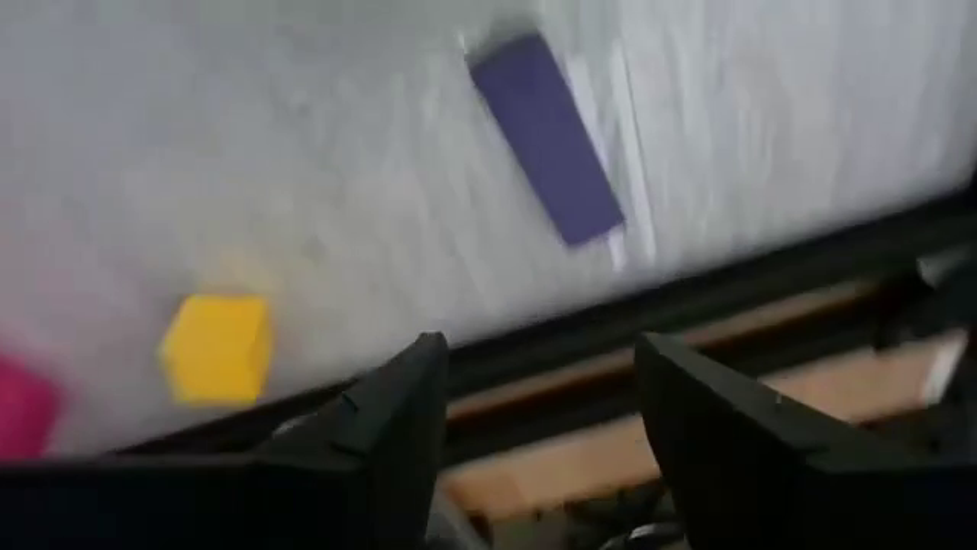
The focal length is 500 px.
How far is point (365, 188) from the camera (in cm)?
18.5
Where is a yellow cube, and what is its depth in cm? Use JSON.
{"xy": [219, 350], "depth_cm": 18.2}
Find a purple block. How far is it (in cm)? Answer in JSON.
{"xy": [548, 139], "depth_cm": 16.9}
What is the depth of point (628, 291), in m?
0.239
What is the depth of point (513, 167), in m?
0.189
